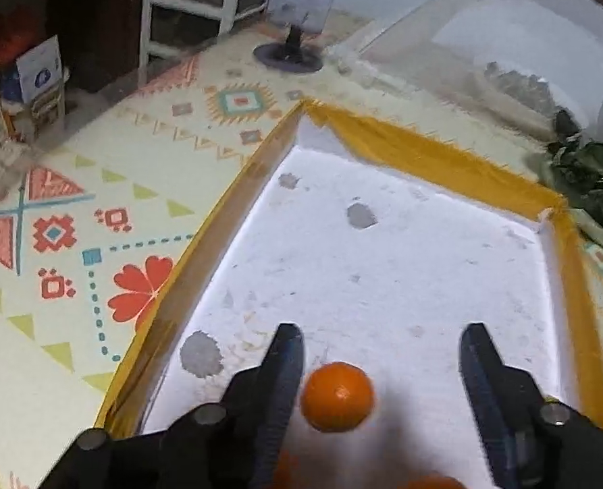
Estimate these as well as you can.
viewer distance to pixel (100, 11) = 127.1 centimeters
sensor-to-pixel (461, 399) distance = 20.3 centimeters
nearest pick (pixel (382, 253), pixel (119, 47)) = pixel (382, 253)
